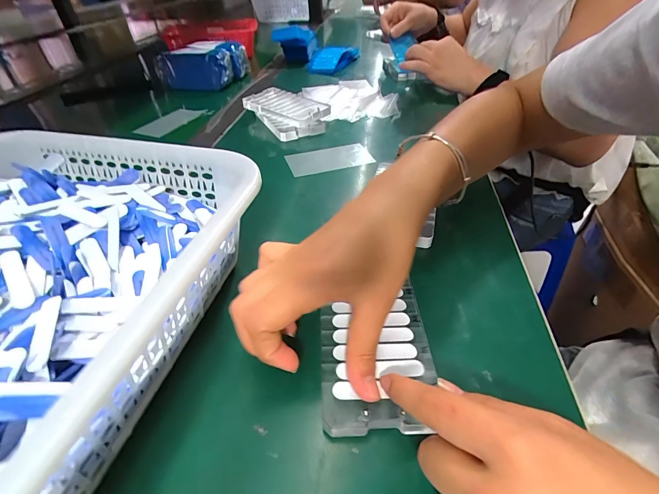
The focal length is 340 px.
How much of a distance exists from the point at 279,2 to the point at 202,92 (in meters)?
0.68

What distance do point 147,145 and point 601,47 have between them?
0.35m

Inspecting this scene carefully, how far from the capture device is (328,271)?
0.583ft

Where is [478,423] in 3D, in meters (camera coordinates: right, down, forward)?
(0.059, 0.070, 0.133)

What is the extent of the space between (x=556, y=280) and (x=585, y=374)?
60.4cm

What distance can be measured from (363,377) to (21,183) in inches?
12.17

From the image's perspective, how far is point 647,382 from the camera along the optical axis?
270 mm

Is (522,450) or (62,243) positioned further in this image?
(62,243)

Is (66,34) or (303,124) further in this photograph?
(66,34)

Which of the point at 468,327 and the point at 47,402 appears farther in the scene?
the point at 468,327

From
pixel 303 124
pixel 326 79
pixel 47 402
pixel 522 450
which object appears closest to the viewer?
pixel 522 450

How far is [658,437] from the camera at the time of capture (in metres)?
0.23

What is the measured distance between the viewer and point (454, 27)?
0.80m

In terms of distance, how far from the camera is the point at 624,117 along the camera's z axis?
24.4cm

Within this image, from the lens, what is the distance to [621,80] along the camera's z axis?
23.1 centimetres

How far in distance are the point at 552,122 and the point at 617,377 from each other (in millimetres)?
225

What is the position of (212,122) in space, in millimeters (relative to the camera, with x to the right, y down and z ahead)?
(-177, -188, 506)

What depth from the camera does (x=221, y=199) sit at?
27.1cm

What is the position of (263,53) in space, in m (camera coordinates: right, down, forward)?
(-0.239, -0.705, 1.224)

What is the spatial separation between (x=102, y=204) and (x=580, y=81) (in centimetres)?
37.7

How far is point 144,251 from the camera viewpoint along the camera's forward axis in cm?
24.1

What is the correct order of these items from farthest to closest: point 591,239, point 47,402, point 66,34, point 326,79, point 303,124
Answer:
point 66,34 > point 591,239 > point 326,79 > point 303,124 > point 47,402

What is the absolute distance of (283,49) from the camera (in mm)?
741
